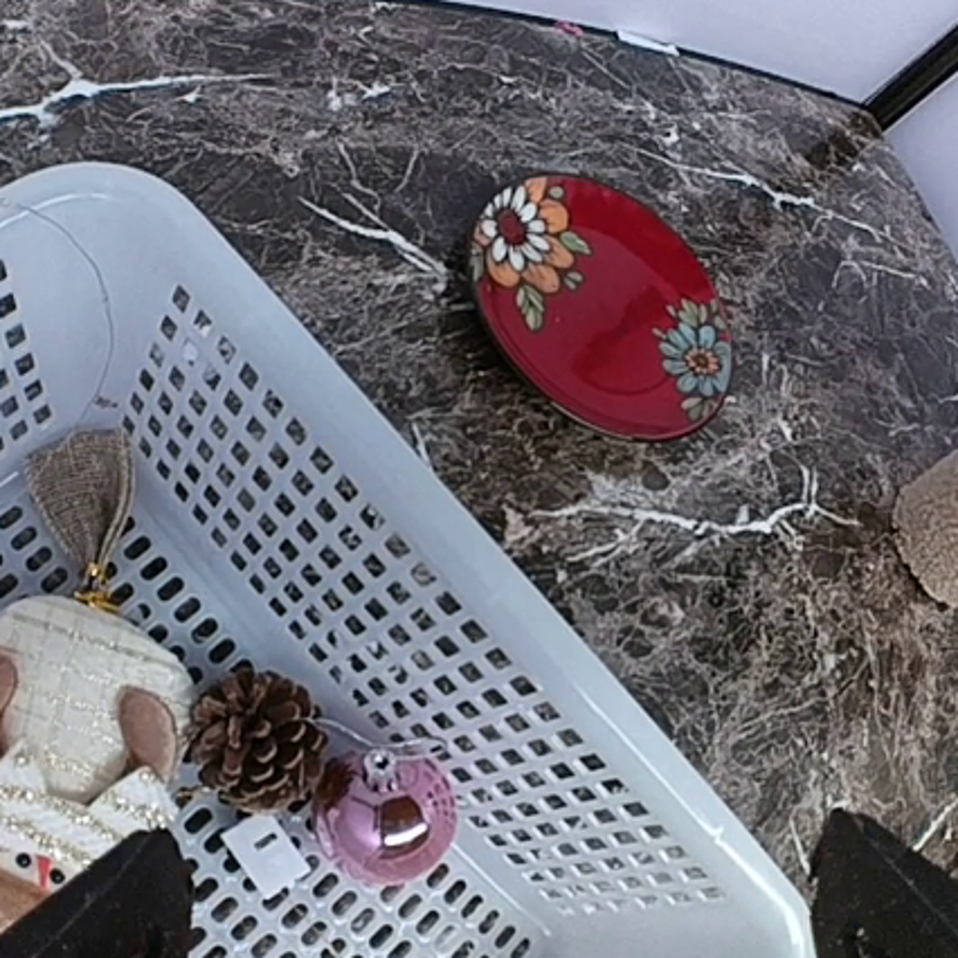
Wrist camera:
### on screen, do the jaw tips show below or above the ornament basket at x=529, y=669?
The jaw tips appear below the ornament basket at x=529, y=669 in the photo.

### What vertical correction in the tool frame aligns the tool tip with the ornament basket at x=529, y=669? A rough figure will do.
Go 4 centimetres down.

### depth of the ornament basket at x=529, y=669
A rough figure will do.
About 20 centimetres.

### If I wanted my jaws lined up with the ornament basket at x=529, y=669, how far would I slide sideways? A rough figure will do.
Right by 1 centimetre.

